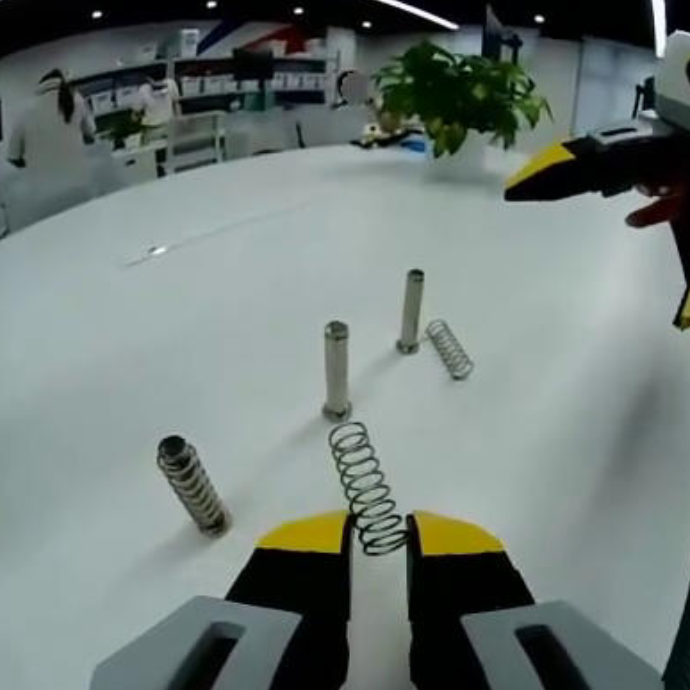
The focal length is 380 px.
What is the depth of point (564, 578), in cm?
13.3
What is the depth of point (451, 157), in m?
0.749
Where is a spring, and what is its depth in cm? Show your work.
Position in the image: (364, 482)
Edge pixels: (344, 494), (385, 480)
Span in the image = sqrt((385 - 344)^2 + (494 - 480)^2) = 43 px
Physical span ≈ 2.1 cm
Depth = focal length * physical span / span in the image = 380 * 2.1 / 43 = 18.6 cm
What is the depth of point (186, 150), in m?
2.345
